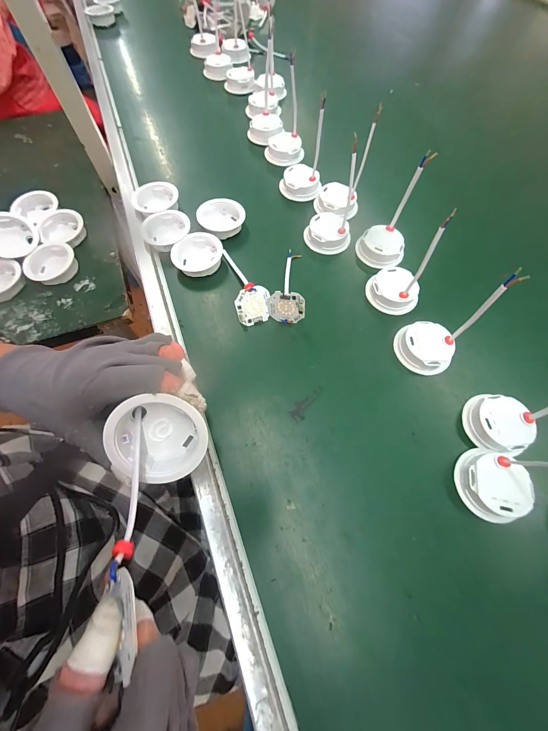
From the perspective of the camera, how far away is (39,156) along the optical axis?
22.77 inches

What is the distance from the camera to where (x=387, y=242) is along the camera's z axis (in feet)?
1.375

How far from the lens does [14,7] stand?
33.6 centimetres

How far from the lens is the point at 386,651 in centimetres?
40.3

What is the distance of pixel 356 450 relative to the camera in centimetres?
32.1

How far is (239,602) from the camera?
0.840 feet

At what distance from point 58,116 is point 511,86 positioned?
1.779 meters

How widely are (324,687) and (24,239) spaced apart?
2.586 feet

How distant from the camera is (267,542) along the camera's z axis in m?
0.280

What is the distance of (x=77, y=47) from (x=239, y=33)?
0.833m

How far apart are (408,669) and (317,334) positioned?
46.0 cm

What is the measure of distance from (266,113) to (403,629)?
0.919m

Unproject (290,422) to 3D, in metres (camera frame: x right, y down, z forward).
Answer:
(0.019, 0.066, 0.332)

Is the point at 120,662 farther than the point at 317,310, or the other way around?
the point at 317,310

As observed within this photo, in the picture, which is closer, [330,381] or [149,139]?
[330,381]

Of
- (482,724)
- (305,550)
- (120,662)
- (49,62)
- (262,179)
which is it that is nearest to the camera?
(120,662)

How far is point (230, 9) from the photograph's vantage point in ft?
2.512

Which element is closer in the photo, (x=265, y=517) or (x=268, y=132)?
(x=265, y=517)

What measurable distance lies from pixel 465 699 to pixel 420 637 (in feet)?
0.240

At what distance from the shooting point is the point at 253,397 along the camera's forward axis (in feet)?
1.119

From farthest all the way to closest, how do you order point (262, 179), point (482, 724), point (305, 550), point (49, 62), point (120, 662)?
point (262, 179) > point (49, 62) > point (482, 724) > point (305, 550) > point (120, 662)

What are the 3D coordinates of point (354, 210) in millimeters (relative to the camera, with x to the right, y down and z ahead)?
(136, -260, 473)

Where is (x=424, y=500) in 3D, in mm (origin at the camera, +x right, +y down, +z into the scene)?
(159, 142, 297)
